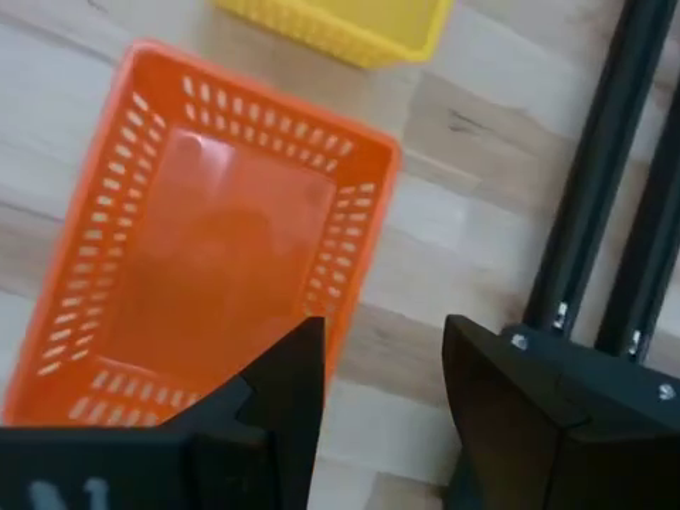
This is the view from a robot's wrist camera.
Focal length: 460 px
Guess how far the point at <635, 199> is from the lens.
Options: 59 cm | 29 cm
29 cm
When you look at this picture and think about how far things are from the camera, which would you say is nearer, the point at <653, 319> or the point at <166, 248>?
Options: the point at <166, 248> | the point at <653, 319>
the point at <166, 248>
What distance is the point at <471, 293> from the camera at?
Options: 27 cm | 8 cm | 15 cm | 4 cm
27 cm
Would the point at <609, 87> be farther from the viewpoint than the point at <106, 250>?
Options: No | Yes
Yes
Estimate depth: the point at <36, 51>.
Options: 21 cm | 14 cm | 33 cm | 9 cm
21 cm
